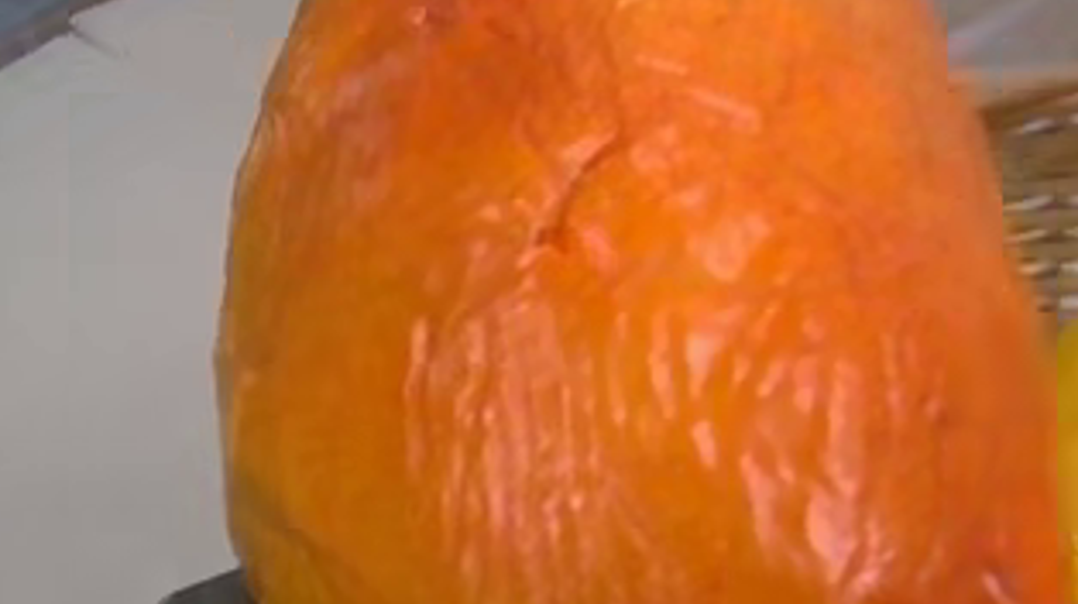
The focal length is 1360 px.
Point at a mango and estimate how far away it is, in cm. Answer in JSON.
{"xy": [647, 341], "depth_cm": 6.3}
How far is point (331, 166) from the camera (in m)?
0.08
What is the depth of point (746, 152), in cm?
6.7
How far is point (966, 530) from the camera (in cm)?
6.3
